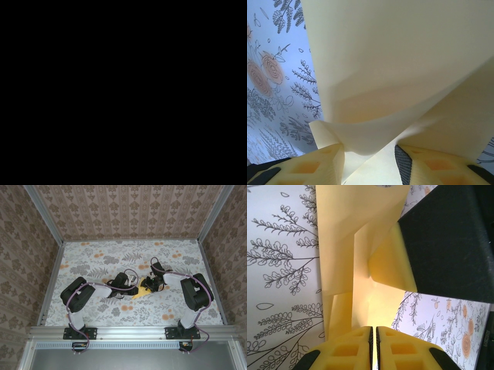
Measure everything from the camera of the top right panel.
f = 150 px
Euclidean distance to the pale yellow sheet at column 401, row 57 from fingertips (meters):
0.059
